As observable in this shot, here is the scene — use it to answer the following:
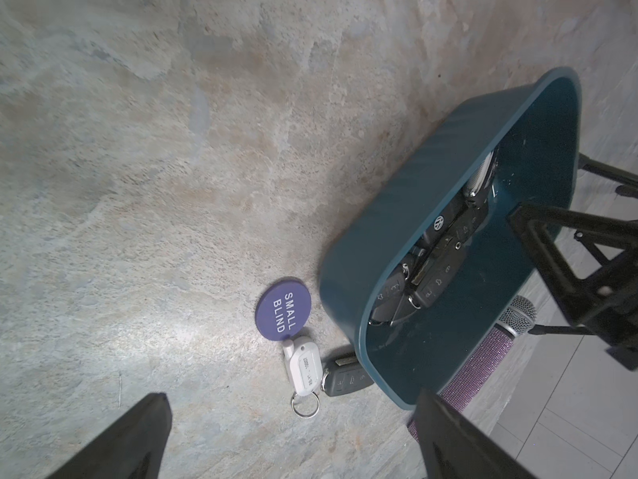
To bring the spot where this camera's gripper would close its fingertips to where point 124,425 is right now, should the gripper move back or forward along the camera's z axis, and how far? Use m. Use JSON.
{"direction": "back", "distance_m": 0.023}

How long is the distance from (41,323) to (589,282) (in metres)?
0.337

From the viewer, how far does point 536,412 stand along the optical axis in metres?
0.674

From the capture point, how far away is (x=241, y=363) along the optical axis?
0.193m

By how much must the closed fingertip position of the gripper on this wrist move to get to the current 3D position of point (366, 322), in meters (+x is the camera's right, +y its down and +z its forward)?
(0.035, -0.009, 0.062)

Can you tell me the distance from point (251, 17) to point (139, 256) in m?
0.130

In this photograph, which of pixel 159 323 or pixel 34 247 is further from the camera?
pixel 159 323

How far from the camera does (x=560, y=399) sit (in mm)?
655

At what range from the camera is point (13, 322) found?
0.367 ft

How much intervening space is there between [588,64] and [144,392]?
0.547 m

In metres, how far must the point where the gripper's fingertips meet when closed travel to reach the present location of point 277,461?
0.218

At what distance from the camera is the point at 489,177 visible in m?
0.268

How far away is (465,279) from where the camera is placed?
29.0 cm

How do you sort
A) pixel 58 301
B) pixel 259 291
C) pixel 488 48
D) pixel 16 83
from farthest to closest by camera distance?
pixel 488 48
pixel 259 291
pixel 58 301
pixel 16 83

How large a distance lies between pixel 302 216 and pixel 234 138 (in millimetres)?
66

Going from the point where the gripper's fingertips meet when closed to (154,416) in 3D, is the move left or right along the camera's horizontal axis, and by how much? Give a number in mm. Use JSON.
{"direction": "left", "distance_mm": 43}

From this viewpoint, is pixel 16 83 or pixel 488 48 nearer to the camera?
pixel 16 83

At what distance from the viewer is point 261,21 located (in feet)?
0.461

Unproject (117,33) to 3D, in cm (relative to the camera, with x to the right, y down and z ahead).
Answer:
(-8.6, -8.2, 10.9)

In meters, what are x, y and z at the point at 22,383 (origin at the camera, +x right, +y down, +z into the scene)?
(-0.151, 0.069, 0.120)

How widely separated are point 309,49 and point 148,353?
0.635 ft

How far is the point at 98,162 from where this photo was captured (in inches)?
4.57

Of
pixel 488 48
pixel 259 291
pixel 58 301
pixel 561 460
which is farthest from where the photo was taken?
pixel 561 460

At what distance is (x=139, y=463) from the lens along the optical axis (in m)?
0.070

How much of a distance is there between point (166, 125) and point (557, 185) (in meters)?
0.327

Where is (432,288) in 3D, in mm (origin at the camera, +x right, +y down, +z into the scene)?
(100, 43, 251)

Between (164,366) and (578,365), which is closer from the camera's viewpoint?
(164,366)
